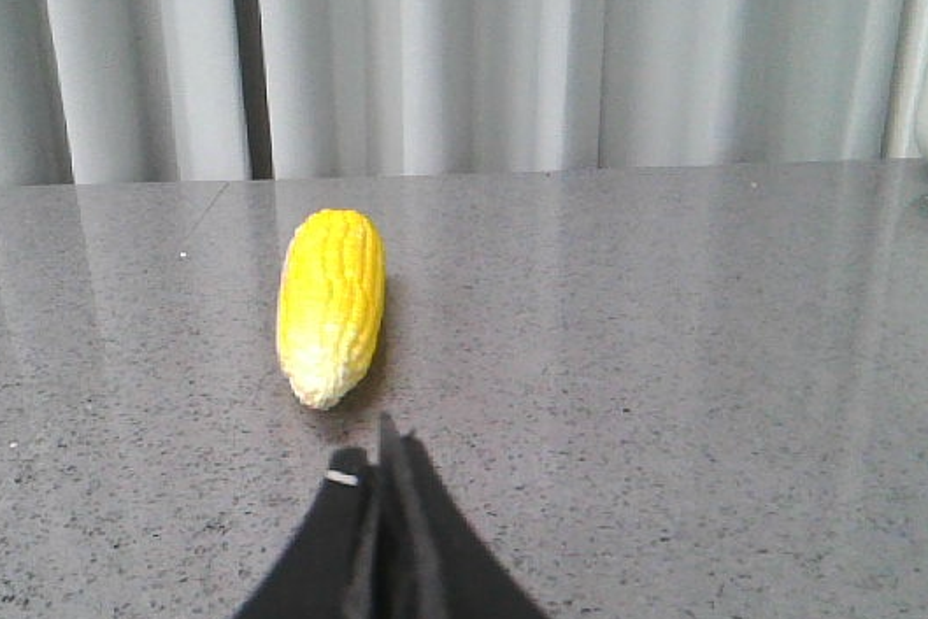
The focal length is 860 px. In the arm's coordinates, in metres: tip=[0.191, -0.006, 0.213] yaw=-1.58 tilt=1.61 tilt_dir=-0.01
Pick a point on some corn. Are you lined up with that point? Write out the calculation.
Corn: pixel (330, 305)
Spot straight below the gripper: below the picture
Error right in the picture ≈ -0.025 m
Error up in the picture ≈ 0.238 m
Picture right, in the arm's axes = (cos(yaw), sin(yaw)) = (cos(-1.58), sin(-1.58)) = (-0.009, -1.000)
Picture up, in the arm's axes = (-sin(yaw), cos(yaw)) = (1.000, -0.009)
Move = error right × picture right + error up × picture up = -0.025 × (-0.009, -1.000) + 0.238 × (1.000, -0.009) = (0.238, 0.023) m
New position = tip + move = (0.191, -0.006) + (0.238, 0.023) = (0.429, 0.017) m
Distance to move = √(0.238² + 0.023²) = 0.239 m
Lined up (within 0.02 m)? 0.239 ≥ 0.02, so no
